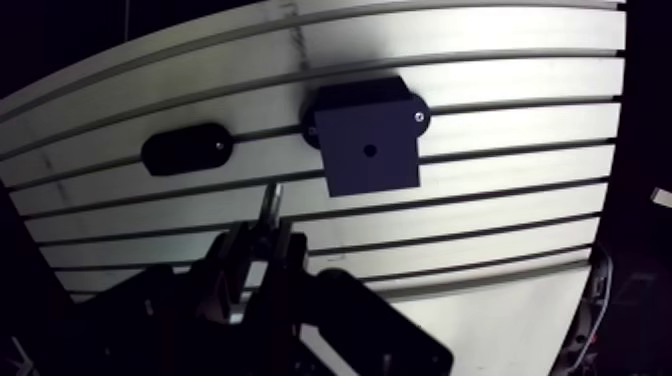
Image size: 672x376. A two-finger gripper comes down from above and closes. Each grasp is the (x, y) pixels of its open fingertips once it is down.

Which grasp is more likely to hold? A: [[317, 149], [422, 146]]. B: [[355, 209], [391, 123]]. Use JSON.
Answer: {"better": "A", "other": "finger_hits_object"}

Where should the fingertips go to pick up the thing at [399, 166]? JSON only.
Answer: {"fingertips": [[314, 141], [421, 128]]}

